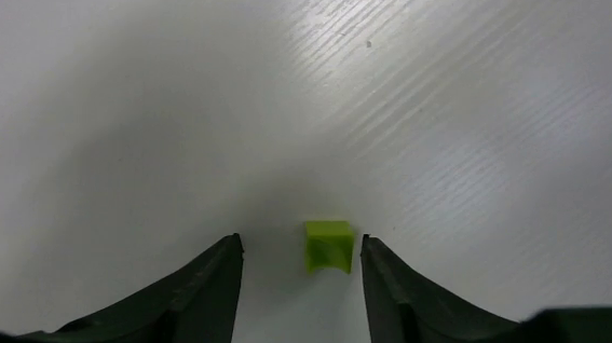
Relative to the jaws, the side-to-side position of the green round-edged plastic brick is 1.0 cm to the right.
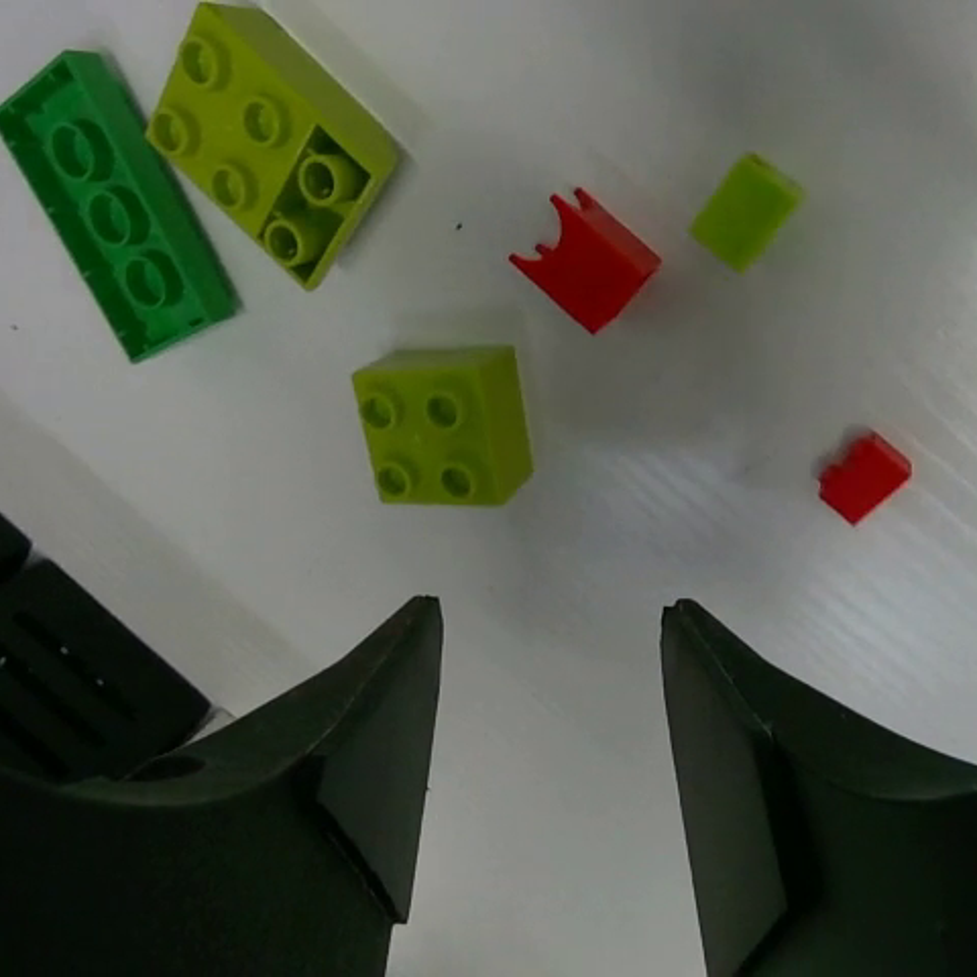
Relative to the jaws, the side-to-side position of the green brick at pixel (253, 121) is 5.8 cm to the left.
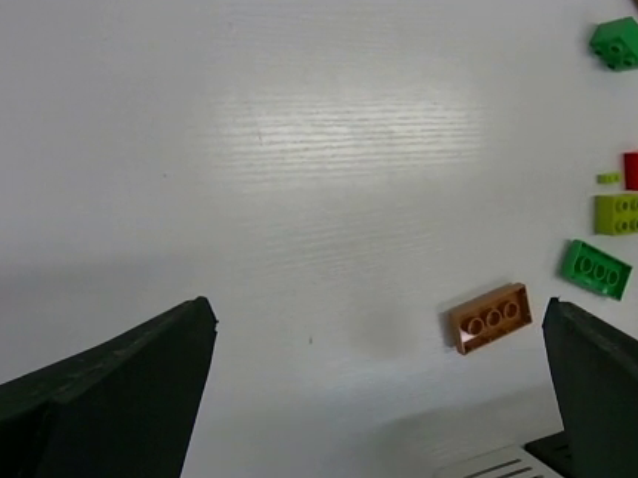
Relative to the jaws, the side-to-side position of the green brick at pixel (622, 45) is 17.1 cm to the right.
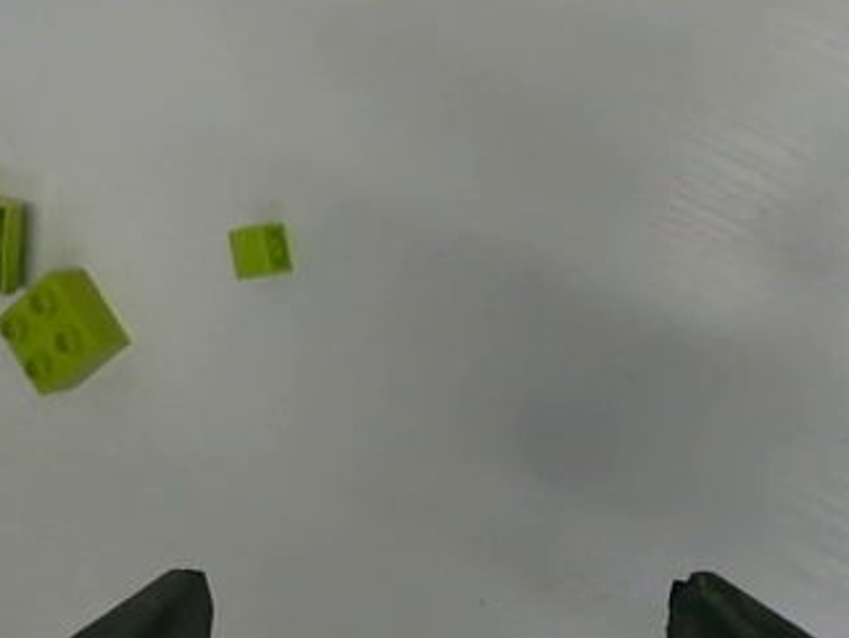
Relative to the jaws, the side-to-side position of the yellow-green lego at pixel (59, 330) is 13.0 cm to the left.
